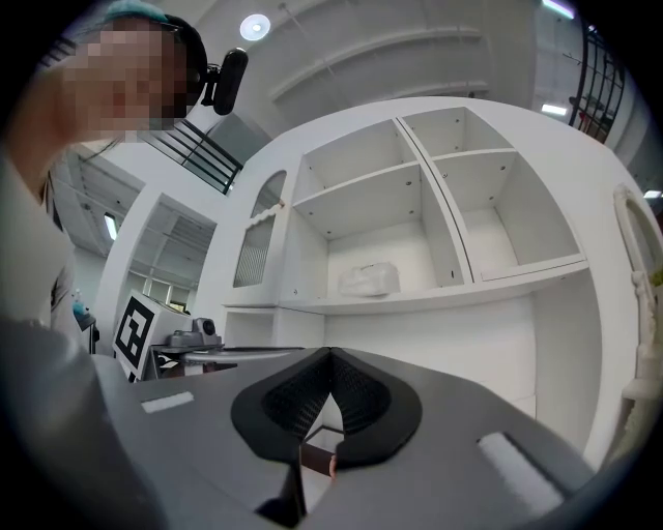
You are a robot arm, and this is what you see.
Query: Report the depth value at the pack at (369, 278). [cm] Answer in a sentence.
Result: The pack at (369, 278) appears at a camera distance of 27.1 cm.
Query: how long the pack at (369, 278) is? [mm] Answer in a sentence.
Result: The estimate for the length of the pack at (369, 278) is 115 mm.
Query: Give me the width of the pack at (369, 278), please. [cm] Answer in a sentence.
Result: The width across the pack at (369, 278) works out to 5.4 cm.
